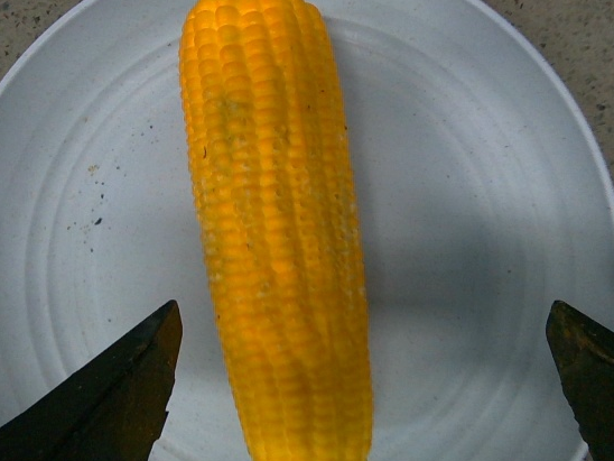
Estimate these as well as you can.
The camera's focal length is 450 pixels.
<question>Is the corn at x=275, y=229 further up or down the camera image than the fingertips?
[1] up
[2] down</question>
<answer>[1] up</answer>
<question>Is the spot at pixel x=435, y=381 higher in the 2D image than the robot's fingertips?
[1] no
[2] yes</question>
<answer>[1] no</answer>
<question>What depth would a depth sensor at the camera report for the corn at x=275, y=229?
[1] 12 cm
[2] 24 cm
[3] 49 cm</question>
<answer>[1] 12 cm</answer>
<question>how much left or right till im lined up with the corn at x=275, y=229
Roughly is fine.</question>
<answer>left: 2 cm</answer>
